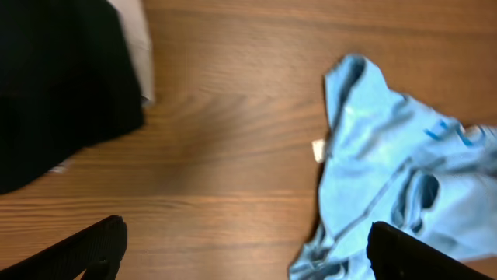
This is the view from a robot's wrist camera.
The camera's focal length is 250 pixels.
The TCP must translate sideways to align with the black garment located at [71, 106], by 114 mm to the left.
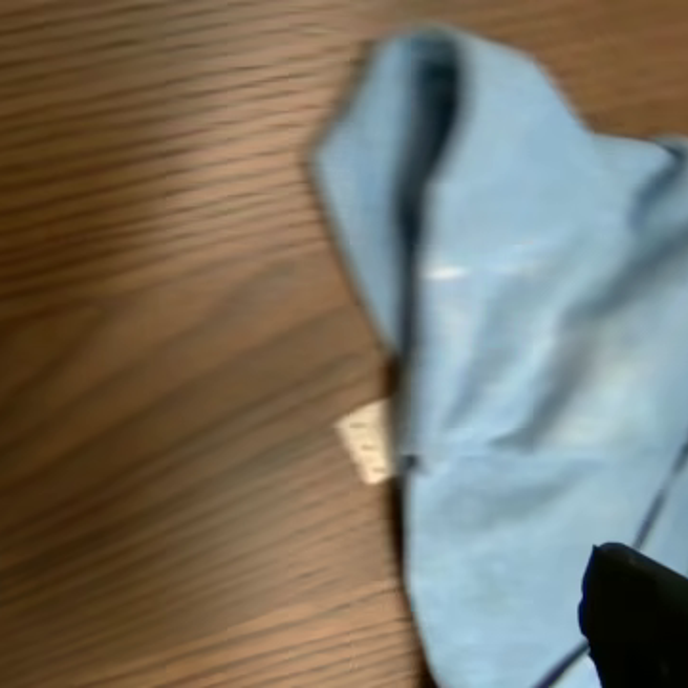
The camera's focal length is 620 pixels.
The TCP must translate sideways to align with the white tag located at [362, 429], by 24 mm to the right.
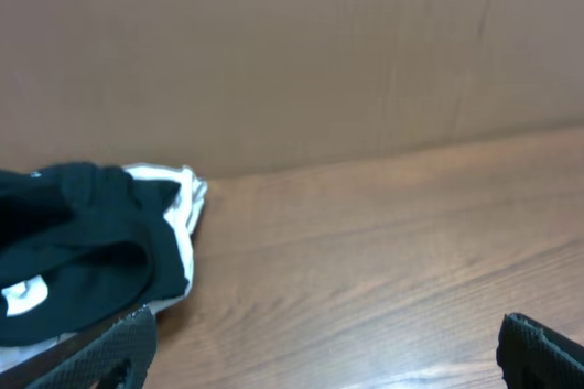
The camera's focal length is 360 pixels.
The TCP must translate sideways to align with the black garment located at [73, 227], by 246 mm to the left.
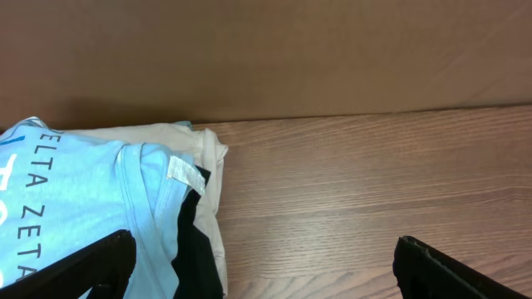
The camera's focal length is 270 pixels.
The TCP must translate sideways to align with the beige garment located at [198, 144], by 98 mm to the left.
